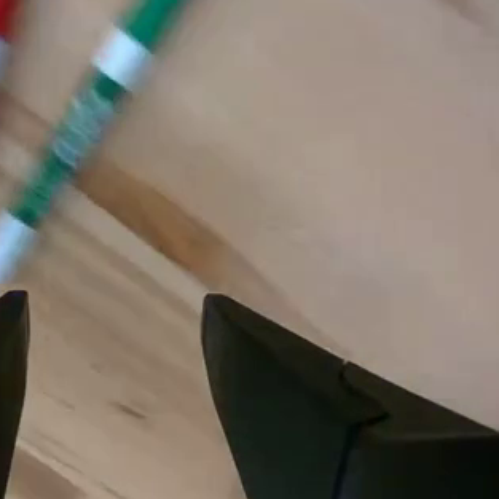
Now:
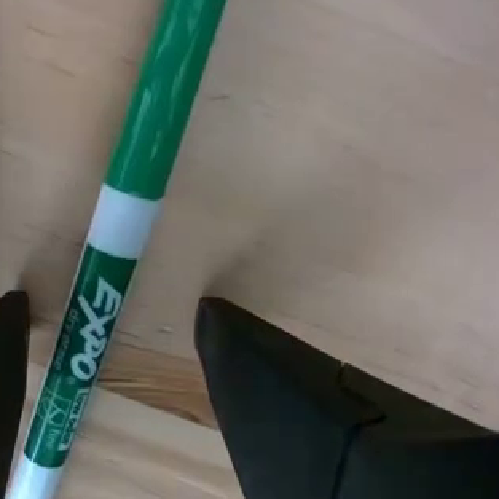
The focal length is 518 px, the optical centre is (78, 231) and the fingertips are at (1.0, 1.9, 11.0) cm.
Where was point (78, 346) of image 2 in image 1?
[65, 134]
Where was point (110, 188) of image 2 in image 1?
[122, 33]
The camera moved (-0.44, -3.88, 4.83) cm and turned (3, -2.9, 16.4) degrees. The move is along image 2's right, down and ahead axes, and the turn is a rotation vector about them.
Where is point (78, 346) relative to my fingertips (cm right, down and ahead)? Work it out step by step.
Match in image 1: (65, 134)
Lens distortion: small
With the camera's turn undone = (65, 134) rotated by (-3, 2.9, -16.4) degrees = (68, 165)
Parallax in y = 165 - 346 = -181 px
Pixels from centre = 165 - 231 = -66 px
Depth = (focal length × move down - pixels from centre × move ahead) / parallax = (518 × (-3.88) - (-66) × 4.83) / (-181) = (-2009.84 - (-318.78)) / (-181) = -1691.06 / (-181) = 9.3 cm
Right of the camera = (x - centre x) × depth / focal length = (78 - 78) × 9.3 / 518 = 0.0 cm
Down from the camera = (y - centre y) × depth / focal length = (346 - 231) × 9.3 / 518 = 2.1 cm
From the fingertips = (right, down, depth) - fingertips = (0.0, 2.1, 9.3) - (1.0, 1.9, 11.0) = (-1.0, 0.2, -1.7) cm
Would closing now pinch that exact spot? yes
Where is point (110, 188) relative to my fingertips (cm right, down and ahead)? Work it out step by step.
Match in image 1: (122, 33)
Lens distortion: small
With the camera's turn undone = (122, 33) rotated by (-3, 2.9, -16.4) degrees = (94, 55)
Parallax in y = 55 - 188 = -133 px
Pixels from centre = 55 - 231 = -176 px
Depth = (focal length × move down - pixels from centre × move ahead) / parallax = (518 × (-3.88) - (-176) × 4.83) / (-133) = (-2009.84 - (-850.08)) / (-133) = -1159.76 / (-133) = 8.7 cm
Right of the camera = (x - centre x) × depth / focal length = (110 - 78) × 8.7 / 518 = 0.5 cm
Down from the camera = (y - centre y) × depth / focal length = (188 - 231) × 8.7 / 518 = -0.7 cm
From the fingertips = (right, down, depth) - fingertips = (0.5, -0.7, 8.7) - (1.0, 1.9, 11.0) = (-0.5, -2.6, -2.3) cm
Would closing now pinch that exact spot? no
